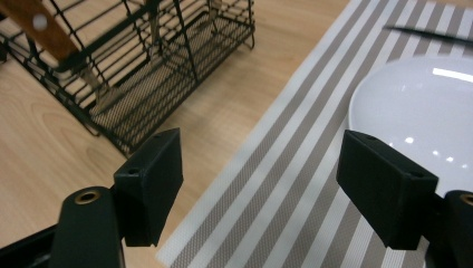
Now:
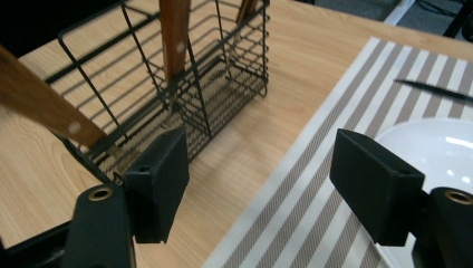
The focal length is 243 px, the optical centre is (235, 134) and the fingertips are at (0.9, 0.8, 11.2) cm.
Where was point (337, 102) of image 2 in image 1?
[326, 49]
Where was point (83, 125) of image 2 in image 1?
[49, 23]
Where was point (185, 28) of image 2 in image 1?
out of view
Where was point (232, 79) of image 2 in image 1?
[217, 33]
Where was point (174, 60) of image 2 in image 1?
out of view
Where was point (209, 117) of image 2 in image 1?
[196, 68]
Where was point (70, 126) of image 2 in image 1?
[35, 19]
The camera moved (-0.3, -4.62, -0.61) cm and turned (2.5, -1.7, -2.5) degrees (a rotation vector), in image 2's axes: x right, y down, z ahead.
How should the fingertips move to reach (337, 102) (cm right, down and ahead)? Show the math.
Match in image 1: (326, 49)
Lens distortion: small
With the camera's turn undone = (326, 49) rotated by (-2.5, 1.7, 2.5) degrees = (336, 64)
Parallax in y = 64 − 102 = -38 px
Pixels from centre = 64 − 134 = -70 px
Depth = (focal length × move down − pixels from centre × move ahead) ÷ parallax = (243 × (-4.62) − (-70) × (-0.61)) ÷ (-38) = (-1122.66 − 42.7) ÷ (-38) = -1165.36 ÷ (-38) = 30.7 cm
Right of the camera = (x − centre x) × depth ÷ focal length = (337 − 235) × 30.7 ÷ 243 = 12.9 cm
Down from the camera = (y − centre y) × depth ÷ focal length = (102 − 134) × 30.7 ÷ 243 = -4.0 cm
Offset = (right, down, depth) − fingertips = (12.9, -4.0, 30.7) − (0.9, 0.8, 11.2) = (12.0, -4.8, 19.5) cm
Between the fingers? no
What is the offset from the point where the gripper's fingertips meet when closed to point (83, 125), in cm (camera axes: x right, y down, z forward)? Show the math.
Match in image 1: (49, 23)
Lens distortion: small
With the camera's turn undone = (49, 23) rotated by (-2.5, 1.7, 2.5) degrees = (68, 30)
Parallax in y = 30 − 125 = -95 px
Pixels from centre = 30 − 134 = -104 px
Depth = (focal length × move down − pixels from centre × move ahead) ÷ parallax = (243 × (-4.62) − (-104) × (-0.61)) ÷ (-95) = (-1122.66 − 63.44) ÷ (-95) = -1186.1 ÷ (-95) = 12.5 cm
Right of the camera ≈ -8.0 cm
Down from the camera ≈ -0.5 cm
Offset = (right, down, depth) − fingertips = (-8.0, -0.5, 12.5) − (0.9, 0.8, 11.2) = (-8.9, -1.3, 1.3) cm
Between the fingers? no
